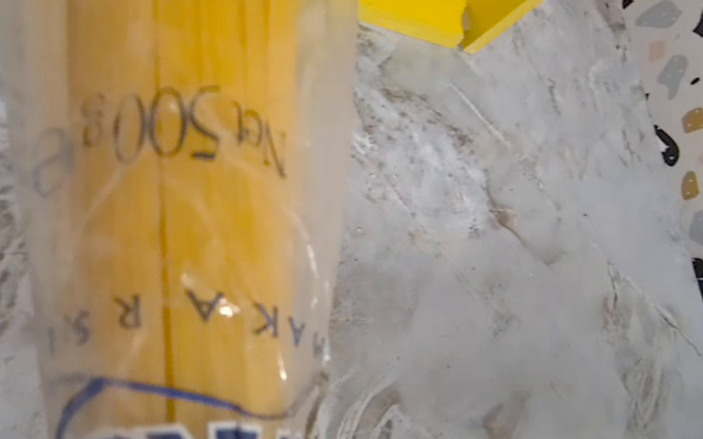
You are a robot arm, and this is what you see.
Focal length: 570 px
I'd like the distance from the camera to the point at column 622, row 193. I need it in cm.

59.3cm

Who's farther from the camera here, the point at column 663, row 30 or the point at column 400, row 322?

the point at column 663, row 30

Which is the far one, the point at column 489, row 137 or the point at column 240, row 211?

the point at column 489, row 137

Does the point at column 578, row 411 lie farther from the camera than the point at column 629, row 240?

no

